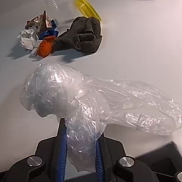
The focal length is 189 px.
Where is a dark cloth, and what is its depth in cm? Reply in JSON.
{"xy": [81, 35], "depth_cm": 29.3}
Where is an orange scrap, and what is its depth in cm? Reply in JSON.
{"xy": [45, 48], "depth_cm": 34.2}
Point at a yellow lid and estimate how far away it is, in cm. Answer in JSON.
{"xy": [87, 4], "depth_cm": 35.5}
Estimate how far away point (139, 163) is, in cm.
7.5
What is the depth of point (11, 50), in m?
0.427
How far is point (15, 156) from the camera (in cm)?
20.4
